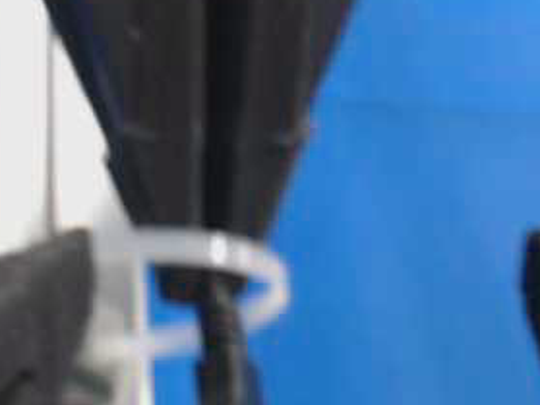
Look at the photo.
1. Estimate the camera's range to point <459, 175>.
Maybe 312 mm.
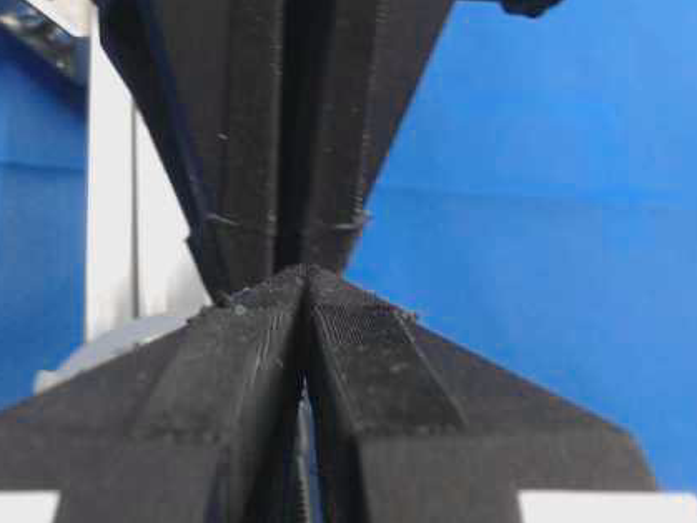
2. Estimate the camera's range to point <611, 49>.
Maybe 398 mm.
